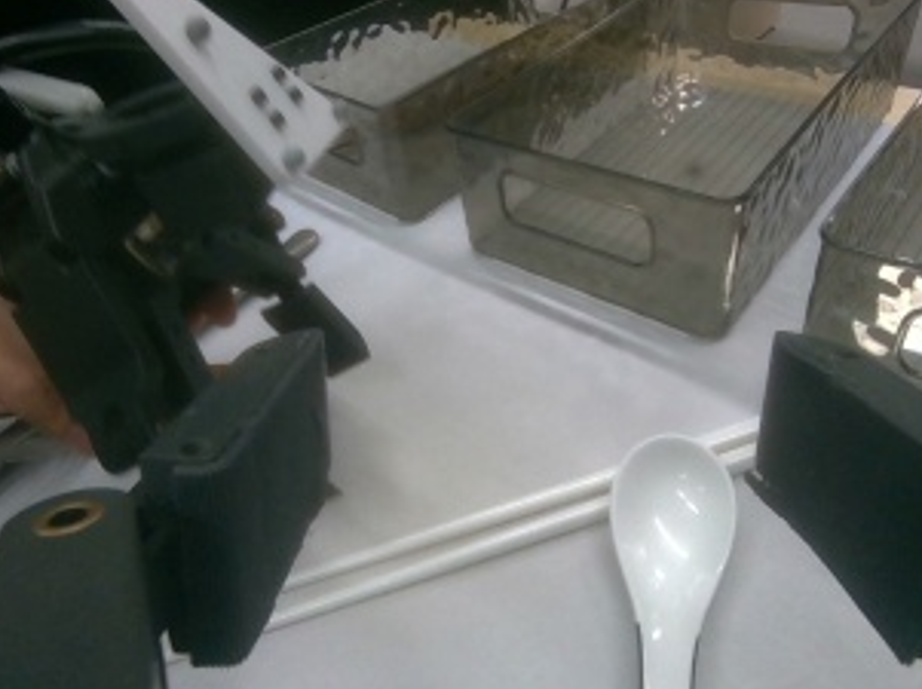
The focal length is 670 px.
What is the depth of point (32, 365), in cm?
18.8
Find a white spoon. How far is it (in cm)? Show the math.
Position in the image: (672, 488)
Opposite edges: (620, 563), (724, 563)
Apparent size = 724 - 620 = 104 px
True size ≈ 3.4 cm
Distance from the camera = focal length × true size / apparent size = 670 × 3.4 / 104 = 21.9 cm
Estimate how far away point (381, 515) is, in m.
0.263
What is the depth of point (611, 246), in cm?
31.7
